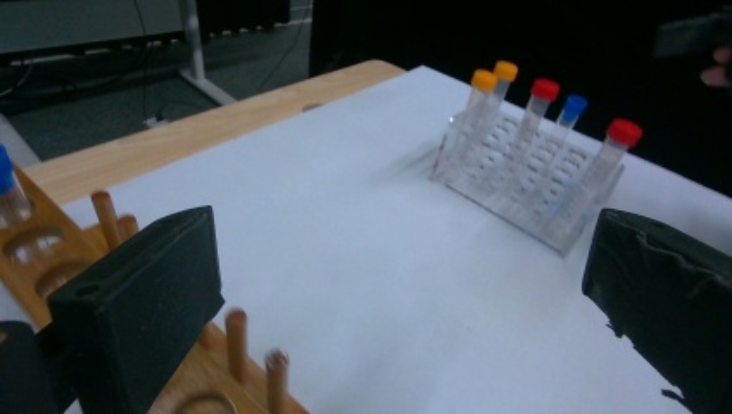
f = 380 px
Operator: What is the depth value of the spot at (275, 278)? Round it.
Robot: Looks like 11 inches.
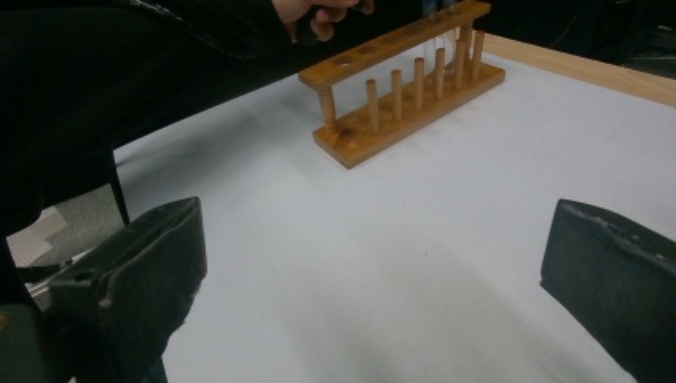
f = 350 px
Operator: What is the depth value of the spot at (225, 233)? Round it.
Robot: Looks like 12 inches.
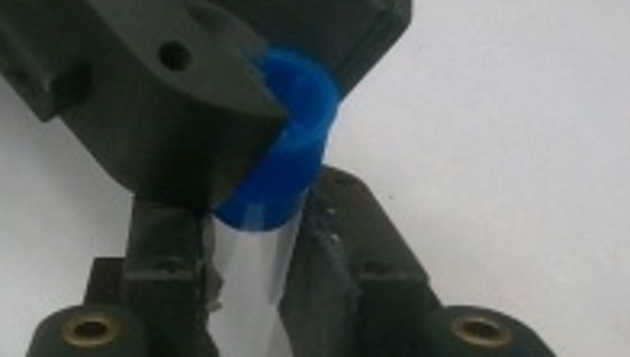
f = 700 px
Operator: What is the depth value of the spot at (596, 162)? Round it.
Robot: Looks like 11 inches.
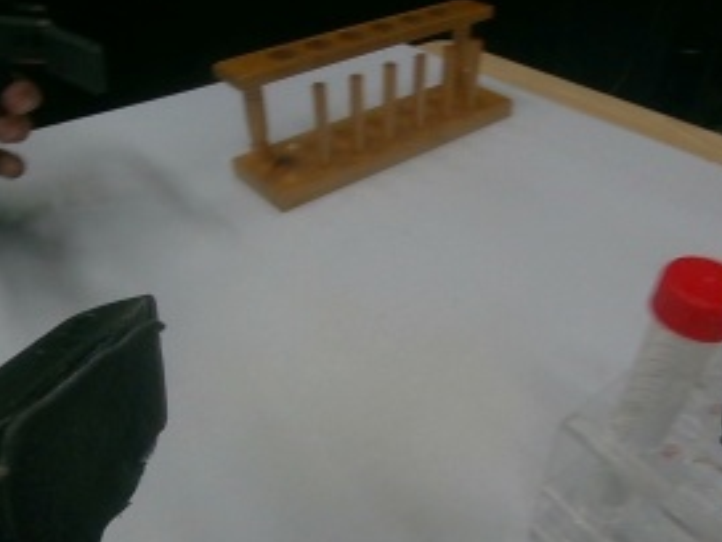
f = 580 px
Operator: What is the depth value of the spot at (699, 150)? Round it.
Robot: Looks like 19 inches.
